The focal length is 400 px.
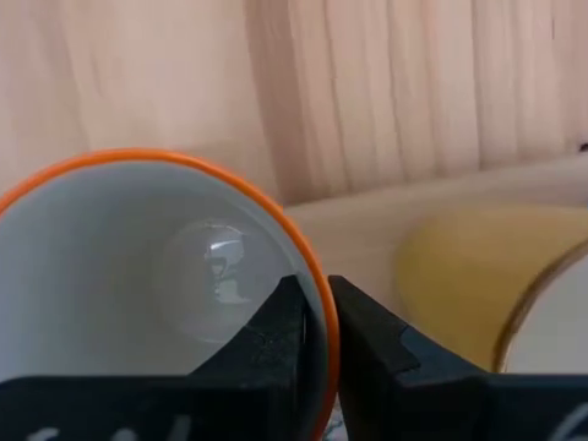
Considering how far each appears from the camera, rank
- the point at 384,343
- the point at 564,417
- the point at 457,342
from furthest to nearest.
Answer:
the point at 457,342 → the point at 384,343 → the point at 564,417

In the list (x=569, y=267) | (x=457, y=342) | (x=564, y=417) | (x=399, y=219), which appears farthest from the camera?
(x=399, y=219)

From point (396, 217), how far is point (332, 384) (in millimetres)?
156

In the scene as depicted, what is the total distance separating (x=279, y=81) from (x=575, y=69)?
0.196 metres

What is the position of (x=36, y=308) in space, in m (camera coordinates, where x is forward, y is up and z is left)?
(0.106, -0.024, 0.071)

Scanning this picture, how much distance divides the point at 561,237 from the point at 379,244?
108 mm

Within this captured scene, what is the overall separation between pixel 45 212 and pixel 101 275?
0.112 feet

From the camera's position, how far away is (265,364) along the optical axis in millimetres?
60

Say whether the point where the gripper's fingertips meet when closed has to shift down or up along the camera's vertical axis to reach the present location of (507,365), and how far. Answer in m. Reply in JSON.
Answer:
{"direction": "down", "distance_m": 0.022}

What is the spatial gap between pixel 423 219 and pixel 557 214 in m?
0.084

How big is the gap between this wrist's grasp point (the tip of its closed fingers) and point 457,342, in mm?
67

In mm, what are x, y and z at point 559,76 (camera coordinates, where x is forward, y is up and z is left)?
(267, 95, -175)

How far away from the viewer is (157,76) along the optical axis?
24.6cm

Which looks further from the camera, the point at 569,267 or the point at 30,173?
the point at 30,173

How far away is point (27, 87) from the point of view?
0.790 feet

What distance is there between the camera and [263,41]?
0.248m

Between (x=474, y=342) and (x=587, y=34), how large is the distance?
24.8 cm

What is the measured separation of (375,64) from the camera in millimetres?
256

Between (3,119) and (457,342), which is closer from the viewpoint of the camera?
(457,342)

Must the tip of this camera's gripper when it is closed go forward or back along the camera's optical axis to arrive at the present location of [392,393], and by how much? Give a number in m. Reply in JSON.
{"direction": "back", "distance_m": 0.048}

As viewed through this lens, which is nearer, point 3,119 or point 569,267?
point 569,267

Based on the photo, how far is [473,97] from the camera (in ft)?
0.866

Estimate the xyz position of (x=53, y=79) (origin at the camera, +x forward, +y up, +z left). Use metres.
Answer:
(0.241, 0.088, 0.150)

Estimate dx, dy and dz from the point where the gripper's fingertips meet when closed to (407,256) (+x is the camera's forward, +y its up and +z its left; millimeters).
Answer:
(121, -1, -58)

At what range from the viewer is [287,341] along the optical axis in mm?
69

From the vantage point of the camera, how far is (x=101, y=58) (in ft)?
0.794

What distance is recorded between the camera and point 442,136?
0.266m
